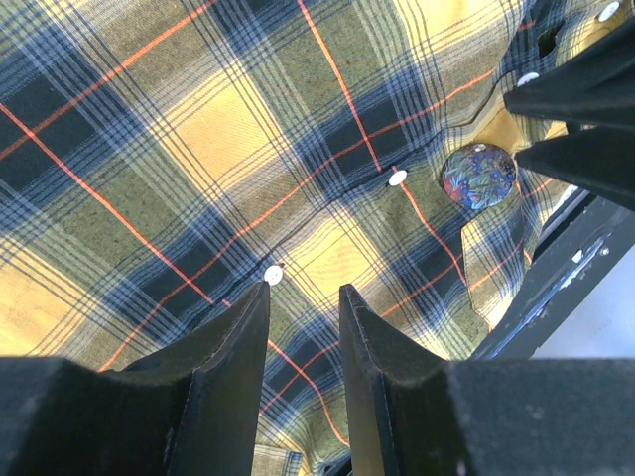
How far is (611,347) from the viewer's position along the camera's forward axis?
0.57m

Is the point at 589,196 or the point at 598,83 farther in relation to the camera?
the point at 589,196

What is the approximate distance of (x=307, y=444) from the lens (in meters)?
0.28

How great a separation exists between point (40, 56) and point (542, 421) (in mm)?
198

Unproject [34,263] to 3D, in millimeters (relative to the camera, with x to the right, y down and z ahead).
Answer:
(-129, 9, 173)

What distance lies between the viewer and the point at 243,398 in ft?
0.32

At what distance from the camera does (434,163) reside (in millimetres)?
241

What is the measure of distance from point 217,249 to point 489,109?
0.587 feet

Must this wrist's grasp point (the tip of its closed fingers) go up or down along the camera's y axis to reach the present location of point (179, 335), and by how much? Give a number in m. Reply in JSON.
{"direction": "down", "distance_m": 0.035}

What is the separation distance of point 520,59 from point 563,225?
246 mm

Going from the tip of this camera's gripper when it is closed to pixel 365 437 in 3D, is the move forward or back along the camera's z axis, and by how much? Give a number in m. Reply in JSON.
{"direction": "back", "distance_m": 0.083}

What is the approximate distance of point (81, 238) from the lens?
18.1 centimetres

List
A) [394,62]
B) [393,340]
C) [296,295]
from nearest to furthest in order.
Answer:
[393,340] → [394,62] → [296,295]

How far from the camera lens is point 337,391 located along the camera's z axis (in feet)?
0.93

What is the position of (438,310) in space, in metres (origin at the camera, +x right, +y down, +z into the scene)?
(0.078, 0.045, 0.256)

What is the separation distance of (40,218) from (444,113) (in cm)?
20.7

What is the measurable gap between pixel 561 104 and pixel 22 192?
9.49 inches

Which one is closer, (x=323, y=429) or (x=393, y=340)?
(x=393, y=340)

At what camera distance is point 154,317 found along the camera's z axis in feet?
0.69

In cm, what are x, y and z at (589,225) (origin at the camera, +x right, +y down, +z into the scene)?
(29.9, -1.9, 42.6)

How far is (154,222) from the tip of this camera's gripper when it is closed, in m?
0.10

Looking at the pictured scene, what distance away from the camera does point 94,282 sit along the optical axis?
0.624ft

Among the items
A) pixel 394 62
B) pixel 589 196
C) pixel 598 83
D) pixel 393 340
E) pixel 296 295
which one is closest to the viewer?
pixel 393 340

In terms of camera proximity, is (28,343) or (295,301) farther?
(295,301)

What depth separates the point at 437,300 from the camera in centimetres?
25.6

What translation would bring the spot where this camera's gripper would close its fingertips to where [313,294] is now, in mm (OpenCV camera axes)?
(2, 16, 111)

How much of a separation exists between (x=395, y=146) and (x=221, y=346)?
17.6 centimetres
